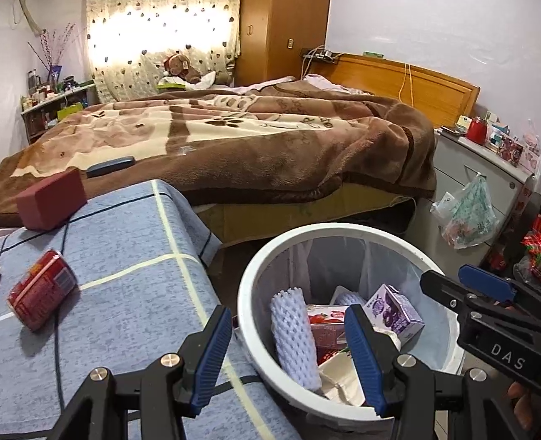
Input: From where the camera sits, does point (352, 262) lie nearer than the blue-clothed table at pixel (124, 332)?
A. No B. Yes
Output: A
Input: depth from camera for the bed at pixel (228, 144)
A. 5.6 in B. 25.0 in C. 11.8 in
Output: B
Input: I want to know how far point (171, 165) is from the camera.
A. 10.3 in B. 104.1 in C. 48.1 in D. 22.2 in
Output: D
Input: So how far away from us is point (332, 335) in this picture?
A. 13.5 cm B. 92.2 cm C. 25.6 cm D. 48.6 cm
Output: C
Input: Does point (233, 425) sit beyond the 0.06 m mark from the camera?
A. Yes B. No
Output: A
